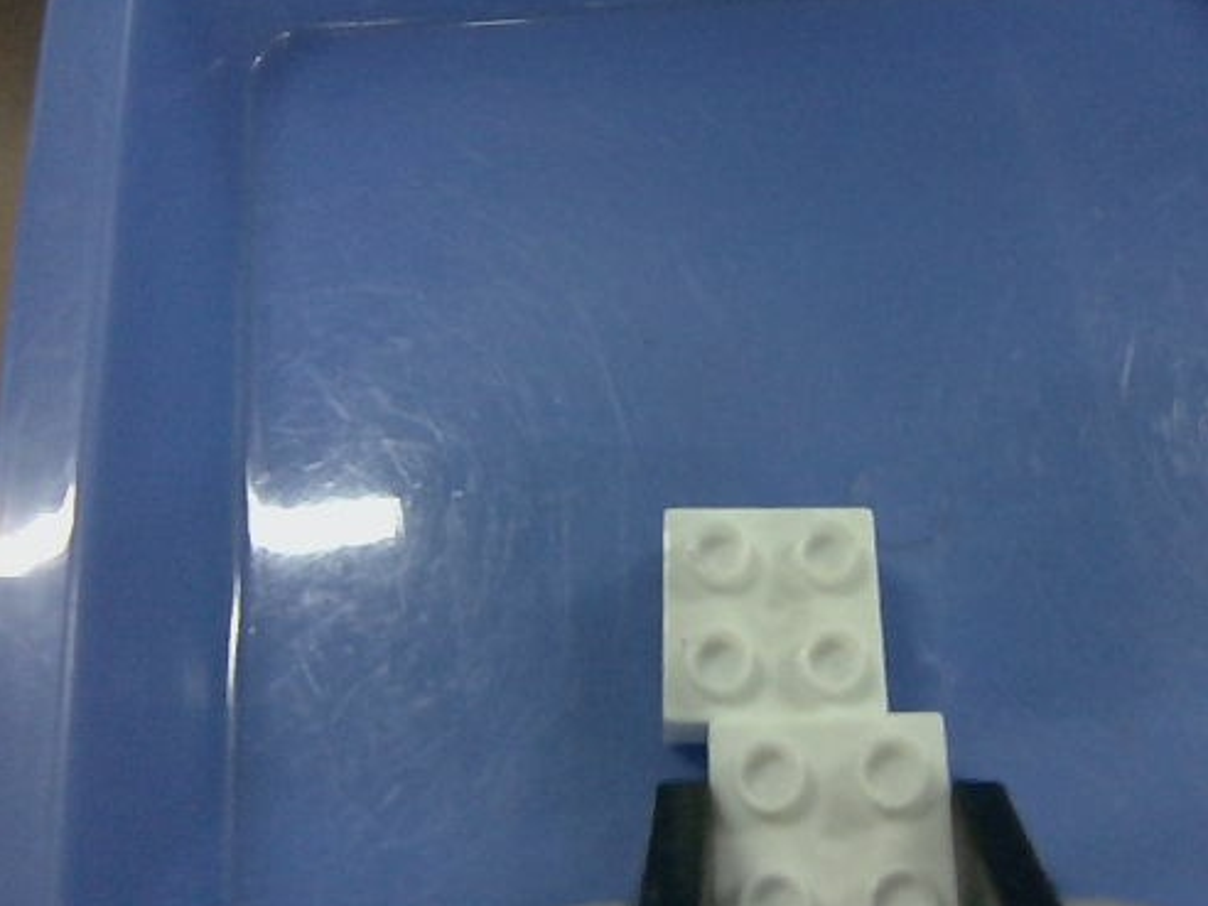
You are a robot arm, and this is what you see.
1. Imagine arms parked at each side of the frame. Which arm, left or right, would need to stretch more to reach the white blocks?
left
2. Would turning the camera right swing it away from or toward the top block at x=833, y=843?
toward
